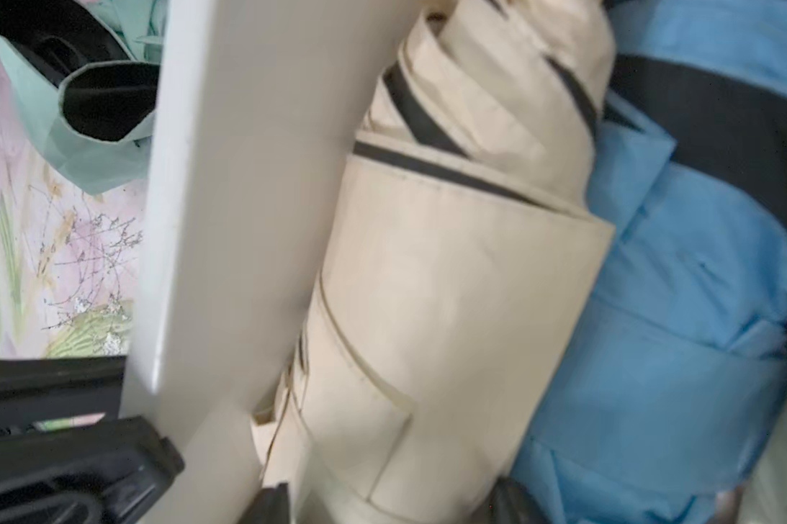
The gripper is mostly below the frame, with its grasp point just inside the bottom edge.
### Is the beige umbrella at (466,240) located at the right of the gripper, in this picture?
Yes.

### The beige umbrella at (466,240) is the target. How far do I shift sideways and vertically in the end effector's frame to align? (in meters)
right by 0.013; up by 0.051

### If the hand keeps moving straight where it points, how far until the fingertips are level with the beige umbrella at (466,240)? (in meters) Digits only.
0.010

